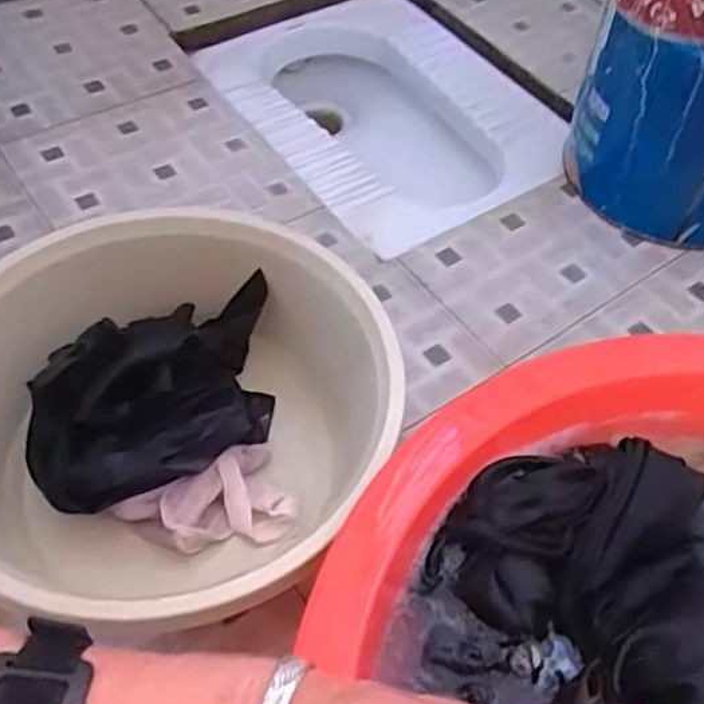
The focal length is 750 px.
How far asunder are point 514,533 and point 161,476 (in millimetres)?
276

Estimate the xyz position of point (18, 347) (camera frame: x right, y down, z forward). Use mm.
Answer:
(-288, -4, 646)

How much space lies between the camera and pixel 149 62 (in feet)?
3.408

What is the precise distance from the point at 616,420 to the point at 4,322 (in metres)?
0.508

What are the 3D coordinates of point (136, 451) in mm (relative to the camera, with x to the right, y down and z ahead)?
(-170, 78, 589)

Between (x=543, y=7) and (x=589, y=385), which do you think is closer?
(x=589, y=385)

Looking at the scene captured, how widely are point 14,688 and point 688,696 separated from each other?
0.333 metres

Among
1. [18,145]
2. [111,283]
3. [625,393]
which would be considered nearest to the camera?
[625,393]

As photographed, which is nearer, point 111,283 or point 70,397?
point 70,397

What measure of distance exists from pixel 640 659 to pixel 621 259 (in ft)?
1.745

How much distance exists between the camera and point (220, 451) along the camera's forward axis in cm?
61.2

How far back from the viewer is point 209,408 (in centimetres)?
60.4

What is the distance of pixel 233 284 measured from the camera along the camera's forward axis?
693 mm

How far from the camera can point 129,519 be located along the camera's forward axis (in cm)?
61.5

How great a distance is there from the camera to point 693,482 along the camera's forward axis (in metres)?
0.517

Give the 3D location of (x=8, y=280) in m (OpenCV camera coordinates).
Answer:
(-0.285, -0.059, 0.620)

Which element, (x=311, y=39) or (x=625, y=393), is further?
(x=311, y=39)

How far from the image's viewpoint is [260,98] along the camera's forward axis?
107.3 centimetres

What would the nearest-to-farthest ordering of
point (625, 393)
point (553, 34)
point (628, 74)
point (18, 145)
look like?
point (625, 393), point (628, 74), point (18, 145), point (553, 34)

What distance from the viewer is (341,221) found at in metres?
0.903

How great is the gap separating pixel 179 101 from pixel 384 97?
1.006 feet

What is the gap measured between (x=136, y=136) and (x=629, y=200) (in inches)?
24.10

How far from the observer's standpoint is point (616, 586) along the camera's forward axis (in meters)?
0.485
